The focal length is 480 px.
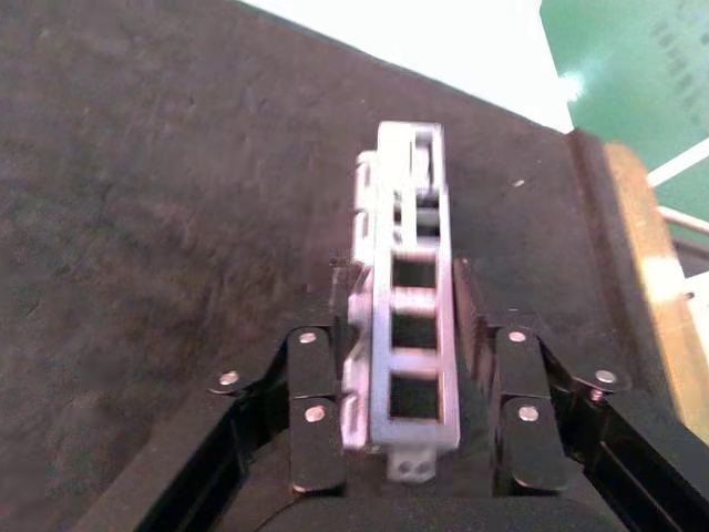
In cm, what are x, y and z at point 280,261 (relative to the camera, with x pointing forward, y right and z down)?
(17.2, -2.6, -0.2)

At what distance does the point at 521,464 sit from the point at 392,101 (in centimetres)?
18.7

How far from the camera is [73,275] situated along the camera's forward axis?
139mm

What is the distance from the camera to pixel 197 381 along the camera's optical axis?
0.461 ft

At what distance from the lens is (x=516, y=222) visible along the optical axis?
0.239m

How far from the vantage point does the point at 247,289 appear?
162 millimetres

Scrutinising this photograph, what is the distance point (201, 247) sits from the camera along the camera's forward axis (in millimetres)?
160

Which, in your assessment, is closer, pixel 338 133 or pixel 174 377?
pixel 174 377

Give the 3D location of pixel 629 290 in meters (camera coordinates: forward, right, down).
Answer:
(0.246, 0.145, 0.013)

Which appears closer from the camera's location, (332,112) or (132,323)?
(132,323)

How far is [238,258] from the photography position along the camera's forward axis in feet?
0.540

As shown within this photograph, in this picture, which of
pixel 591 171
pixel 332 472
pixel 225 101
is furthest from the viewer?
pixel 591 171

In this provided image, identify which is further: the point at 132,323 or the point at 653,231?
the point at 653,231

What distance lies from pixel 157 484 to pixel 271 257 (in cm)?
9.9

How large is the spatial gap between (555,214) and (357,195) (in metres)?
0.122

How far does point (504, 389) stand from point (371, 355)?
0.058 m

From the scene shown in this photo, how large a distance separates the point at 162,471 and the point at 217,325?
0.072 meters

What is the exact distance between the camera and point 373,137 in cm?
21.6

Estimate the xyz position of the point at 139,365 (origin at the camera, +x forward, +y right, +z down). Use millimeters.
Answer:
(136, -60, 28)

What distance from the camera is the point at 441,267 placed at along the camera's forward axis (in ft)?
0.537

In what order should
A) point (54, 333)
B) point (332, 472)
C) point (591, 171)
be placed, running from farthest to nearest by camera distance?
point (591, 171) → point (54, 333) → point (332, 472)

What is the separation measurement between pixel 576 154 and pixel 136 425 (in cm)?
26.7

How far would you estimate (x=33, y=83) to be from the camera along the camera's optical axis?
6.18 inches
